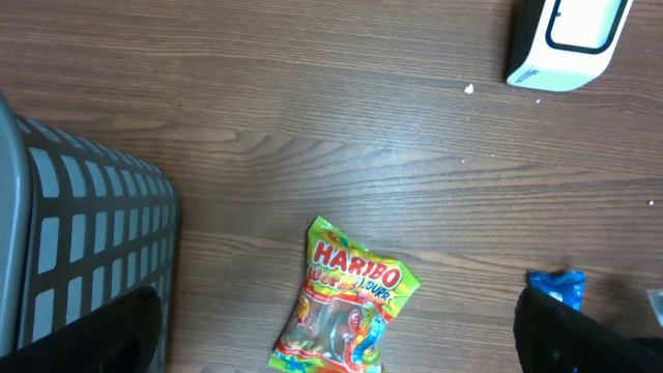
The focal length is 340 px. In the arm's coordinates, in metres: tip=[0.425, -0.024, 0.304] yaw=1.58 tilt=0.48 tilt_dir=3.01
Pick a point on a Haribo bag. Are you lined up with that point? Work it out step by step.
Haribo bag: at (347, 317)
Going straight down, the gripper lands at: (315, 220)
Error right in the picture ≈ 0.037 m
Error up in the picture ≈ -0.107 m
Picture right, in the arm's axes = (cos(yaw), sin(yaw)) = (cos(1.58), sin(1.58)) = (-0.009, 1.000)
Picture up, in the arm's axes = (-sin(yaw), cos(yaw)) = (-1.000, -0.009)
Move = error right × picture right + error up × picture up = 0.037 × (-0.009, 1.000) + (-0.107) × (-1.000, -0.009) = (0.107, 0.038) m
New position = tip + move = (0.425, -0.024) + (0.107, 0.038) = (0.532, 0.014) m
Length of the move = √(0.107² + 0.038²) = 0.114 m
Lined up (within 0.02 m)? 0.114 ≥ 0.02, so no
